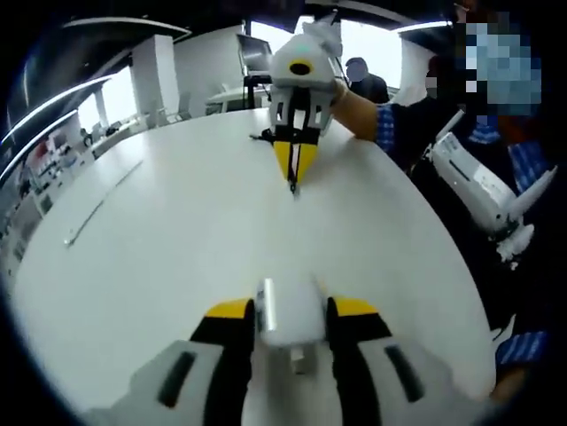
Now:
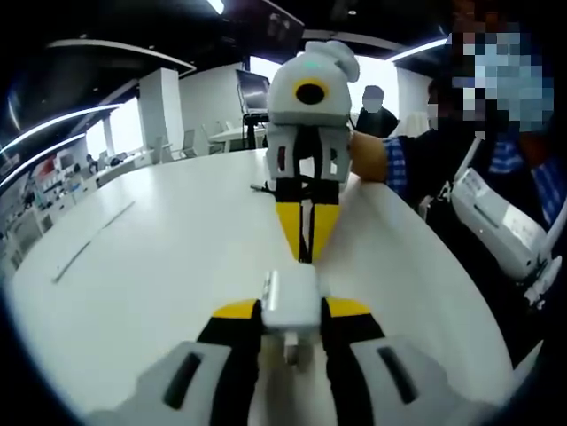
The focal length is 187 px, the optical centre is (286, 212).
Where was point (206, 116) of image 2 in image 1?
[202, 79]
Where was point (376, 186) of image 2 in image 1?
[366, 144]
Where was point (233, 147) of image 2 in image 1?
[231, 107]
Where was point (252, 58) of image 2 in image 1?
[253, 23]
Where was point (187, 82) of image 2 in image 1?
[182, 47]
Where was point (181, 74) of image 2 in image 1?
[175, 38]
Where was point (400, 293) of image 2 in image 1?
[381, 227]
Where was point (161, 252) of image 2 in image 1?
[175, 198]
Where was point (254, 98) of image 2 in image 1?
[255, 61]
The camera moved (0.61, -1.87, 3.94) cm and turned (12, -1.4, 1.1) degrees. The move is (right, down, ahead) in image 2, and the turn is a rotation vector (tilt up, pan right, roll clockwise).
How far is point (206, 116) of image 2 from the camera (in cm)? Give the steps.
Match in image 1: (202, 79)
Lens distortion: too large to triangulate
Depth ≈ 403.8 cm
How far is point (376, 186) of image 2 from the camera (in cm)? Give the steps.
Match in image 1: (366, 144)
Lens distortion: too large to triangulate
Depth ≈ 32.2 cm
